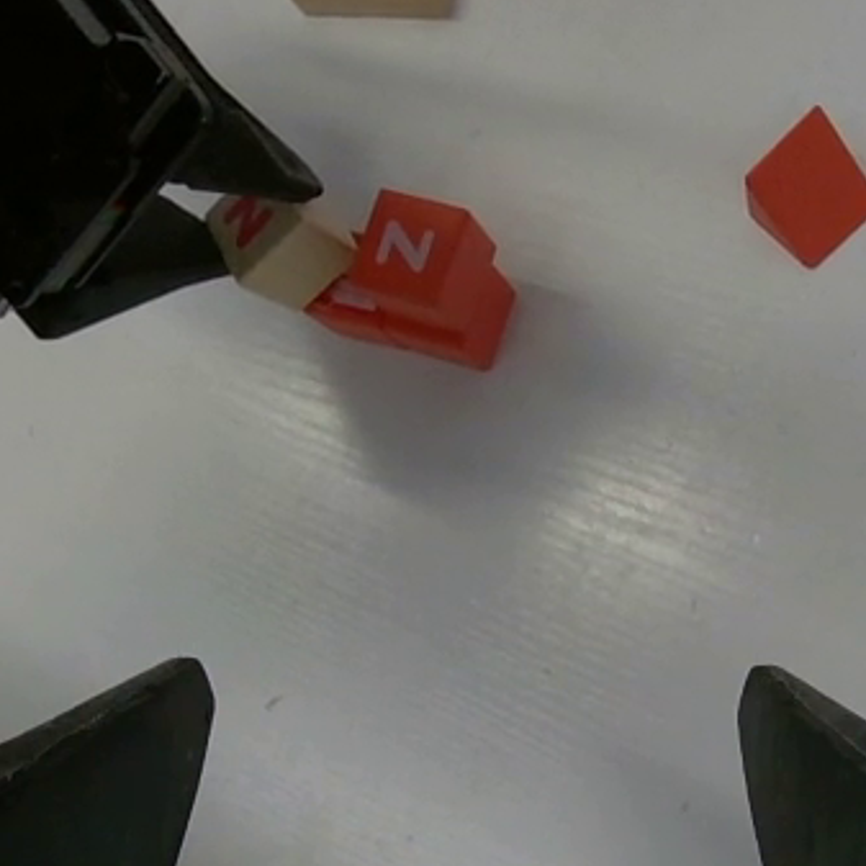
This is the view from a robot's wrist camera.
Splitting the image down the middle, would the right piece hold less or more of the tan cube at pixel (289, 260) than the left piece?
less
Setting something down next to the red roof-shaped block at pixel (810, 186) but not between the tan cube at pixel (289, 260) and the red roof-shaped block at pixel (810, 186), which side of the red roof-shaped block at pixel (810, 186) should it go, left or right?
right
